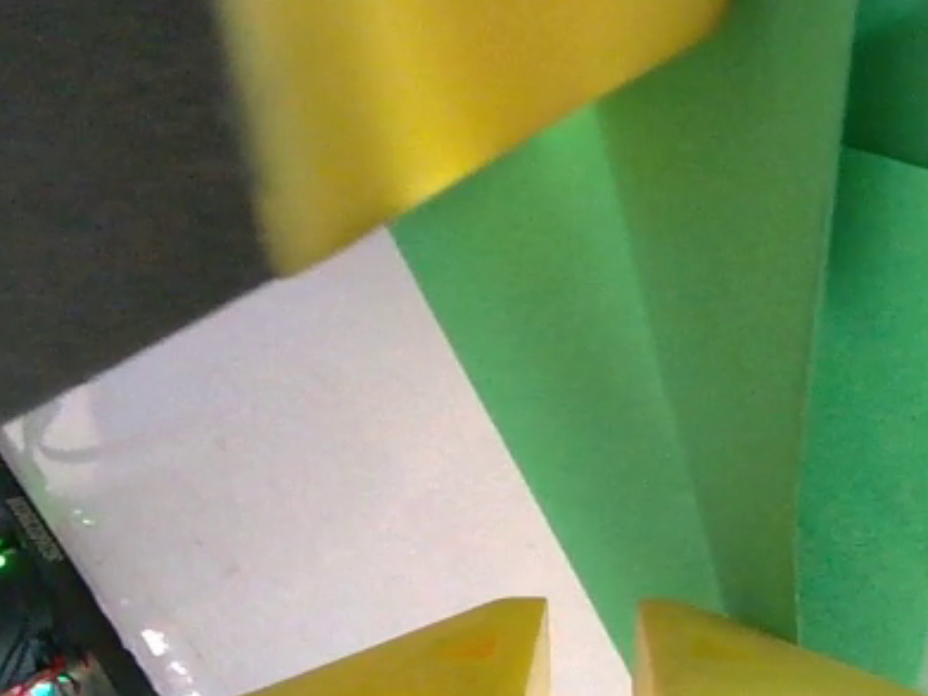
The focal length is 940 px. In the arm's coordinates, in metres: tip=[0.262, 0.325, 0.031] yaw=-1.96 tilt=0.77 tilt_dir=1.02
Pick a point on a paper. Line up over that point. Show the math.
Paper: pixel (753, 333)
Going straight down, the gripper lands at: (686, 578)
Offset right in the image: about 0.007 m
Offset up in the image: about 0.032 m
Image right, in the arm's axes = (cos(yaw), sin(yaw)) = (cos(-1.96), sin(-1.96)) = (-0.379, -0.925)
Image up, in the arm's axes = (-sin(yaw), cos(yaw)) = (0.925, -0.379)
Move = offset right * image right + offset up * image up = 0.007 * (-0.379, -0.925) + 0.032 * (0.925, -0.379) = (0.027, -0.019) m
New position = tip + move = (0.262, 0.325) + (0.027, -0.019) = (0.289, 0.306) m
Length of the move = sqrt(0.027^2 + (-0.019)^2) = 0.033 m
Lined up to begin with (within 0.02 m)? 0.033 >= 0.02, so no
